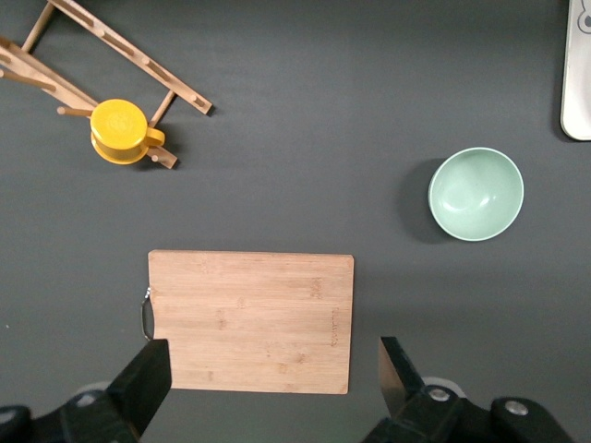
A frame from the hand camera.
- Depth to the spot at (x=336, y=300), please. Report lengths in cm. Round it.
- Approx. 58cm
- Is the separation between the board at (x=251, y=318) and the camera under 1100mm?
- Yes
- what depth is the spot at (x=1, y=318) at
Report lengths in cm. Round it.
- Approx. 61cm
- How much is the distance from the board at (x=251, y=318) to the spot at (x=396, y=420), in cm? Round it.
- Approx. 52cm
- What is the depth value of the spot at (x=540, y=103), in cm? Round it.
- Approx. 54cm
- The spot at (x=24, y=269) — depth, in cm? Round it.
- Approx. 59cm
